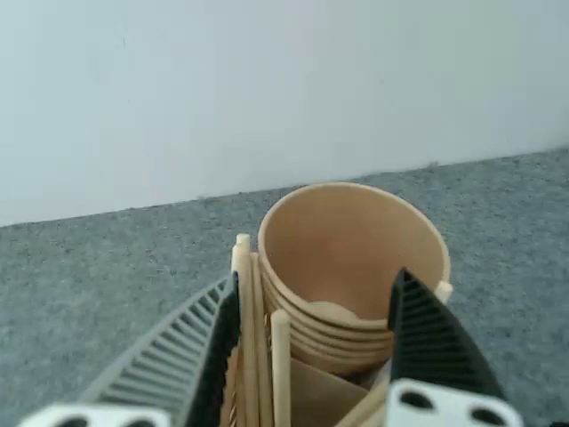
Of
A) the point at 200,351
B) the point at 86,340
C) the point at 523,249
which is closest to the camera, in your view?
the point at 200,351

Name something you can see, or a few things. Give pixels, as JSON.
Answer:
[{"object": "chopsticks", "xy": [251, 332]}, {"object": "paper cups", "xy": [353, 256]}]

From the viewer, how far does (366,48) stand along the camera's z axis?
0.402m

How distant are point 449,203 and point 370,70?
171 mm

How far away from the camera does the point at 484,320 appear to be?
338 millimetres

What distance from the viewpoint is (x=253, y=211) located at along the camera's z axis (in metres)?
0.421

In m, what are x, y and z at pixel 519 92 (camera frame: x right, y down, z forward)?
(0.284, -0.144, 0.481)

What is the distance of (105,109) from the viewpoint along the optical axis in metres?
0.389

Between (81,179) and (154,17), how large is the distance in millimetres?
186

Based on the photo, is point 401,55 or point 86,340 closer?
point 86,340

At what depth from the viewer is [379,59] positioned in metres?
0.411

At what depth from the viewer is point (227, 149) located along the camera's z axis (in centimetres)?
44.4

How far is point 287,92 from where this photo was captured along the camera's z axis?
0.417 m

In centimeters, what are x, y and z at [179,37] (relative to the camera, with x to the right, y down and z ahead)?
(-9.2, -15.8, 36.2)

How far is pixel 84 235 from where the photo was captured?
383mm

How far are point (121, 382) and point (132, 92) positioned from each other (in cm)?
35.5

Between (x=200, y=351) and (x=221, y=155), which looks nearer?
(x=200, y=351)

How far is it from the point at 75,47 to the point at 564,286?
0.490 meters
